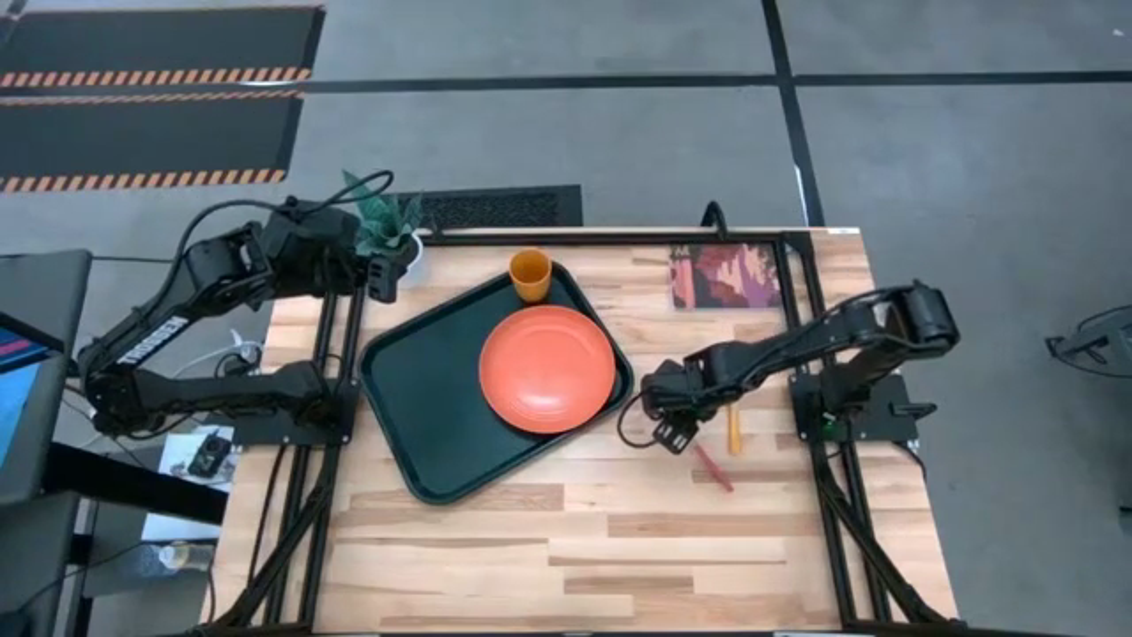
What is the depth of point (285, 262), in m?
0.648
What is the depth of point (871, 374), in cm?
80.7
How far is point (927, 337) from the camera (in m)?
0.662
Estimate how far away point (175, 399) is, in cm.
75.2
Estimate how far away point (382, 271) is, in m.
0.715
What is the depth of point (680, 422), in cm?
92.6
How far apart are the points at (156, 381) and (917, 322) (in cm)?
97.1
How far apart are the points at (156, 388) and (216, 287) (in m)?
0.241
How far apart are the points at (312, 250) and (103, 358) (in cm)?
26.3
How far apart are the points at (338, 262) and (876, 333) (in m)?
0.671
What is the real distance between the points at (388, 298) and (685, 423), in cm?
51.0
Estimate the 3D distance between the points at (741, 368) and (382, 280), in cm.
48.4
